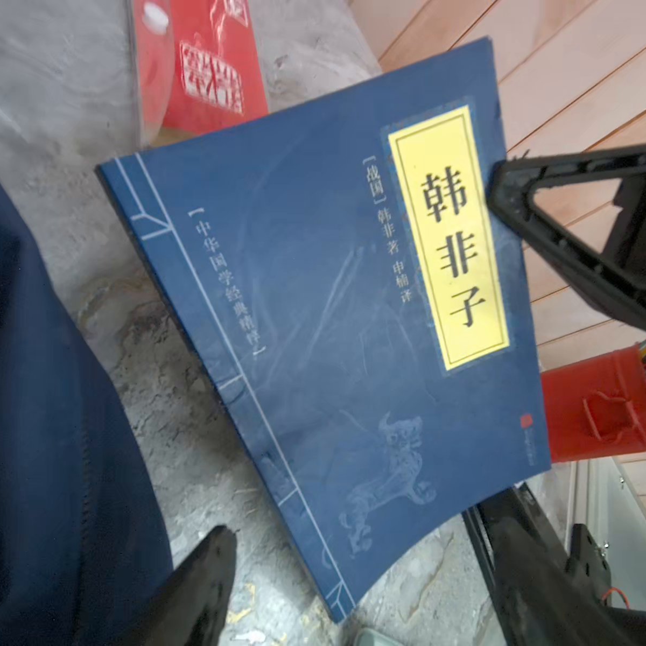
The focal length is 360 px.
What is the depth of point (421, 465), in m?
0.166
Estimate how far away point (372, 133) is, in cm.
12.8
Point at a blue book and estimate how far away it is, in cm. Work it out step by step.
Pixel: (335, 263)
Edge pixels: (294, 107), (432, 529)
Apparent span = sqrt((432 - 294)**2 + (529 - 107)**2) = 444 px
True span ~ 17.7 cm
Distance from the camera = focal length * true span / apparent span = 360 * 17.7 / 444 = 14.4 cm
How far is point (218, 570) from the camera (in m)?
0.083
